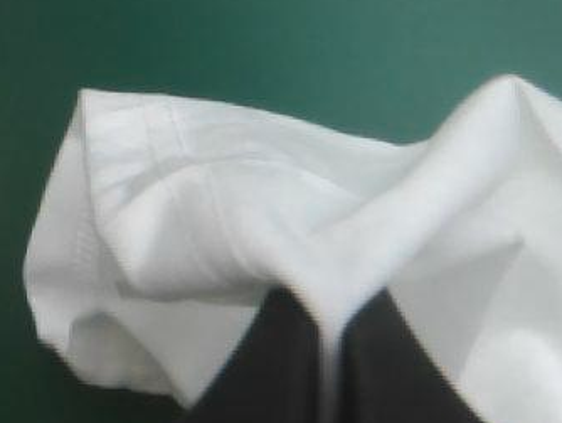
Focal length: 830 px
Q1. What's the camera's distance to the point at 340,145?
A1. It's 23 cm away.

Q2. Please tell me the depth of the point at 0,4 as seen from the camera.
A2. I'd say 27 cm.

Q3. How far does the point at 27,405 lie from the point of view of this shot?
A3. 24 cm.

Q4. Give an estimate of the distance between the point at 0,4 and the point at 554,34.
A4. approx 18 cm

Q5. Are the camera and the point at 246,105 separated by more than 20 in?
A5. no

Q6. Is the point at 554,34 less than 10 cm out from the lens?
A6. no

